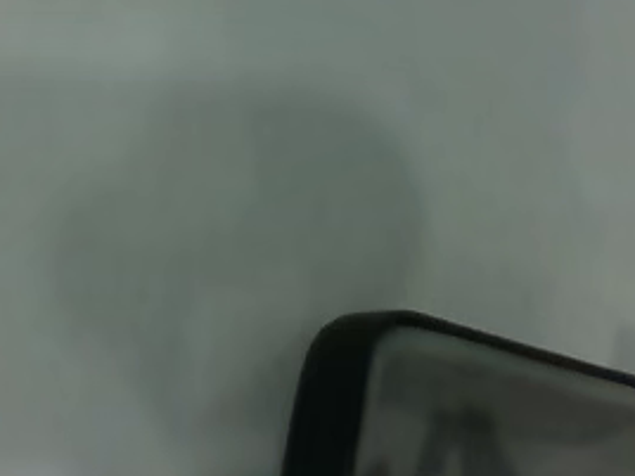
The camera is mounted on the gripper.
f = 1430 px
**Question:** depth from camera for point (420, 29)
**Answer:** It's 0.207 m away.

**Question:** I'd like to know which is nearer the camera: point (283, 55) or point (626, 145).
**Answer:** Point (283, 55), by the look of it.

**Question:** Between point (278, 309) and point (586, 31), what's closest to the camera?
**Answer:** Point (278, 309), by the look of it.

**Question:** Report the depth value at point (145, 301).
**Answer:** The camera is 0.176 m from point (145, 301).

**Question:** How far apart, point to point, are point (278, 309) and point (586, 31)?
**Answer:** They're about 0.075 m apart.

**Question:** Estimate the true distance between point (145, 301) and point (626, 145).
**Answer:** Around 0.093 m.

